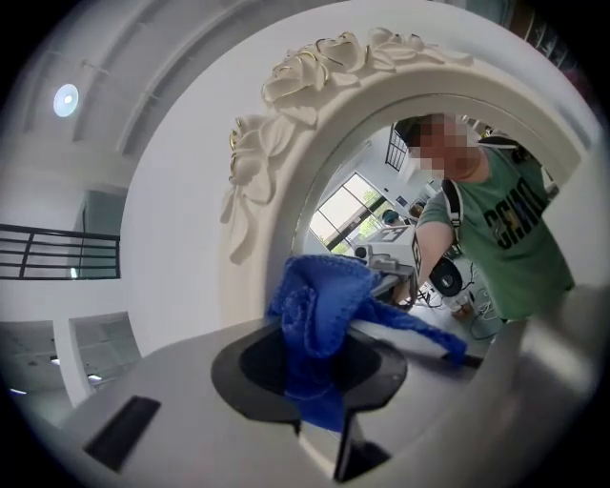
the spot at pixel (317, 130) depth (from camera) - 8 centimeters
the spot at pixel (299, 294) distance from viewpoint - 9 centimeters
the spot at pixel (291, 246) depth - 11 centimeters
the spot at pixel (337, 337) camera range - 8 centimeters
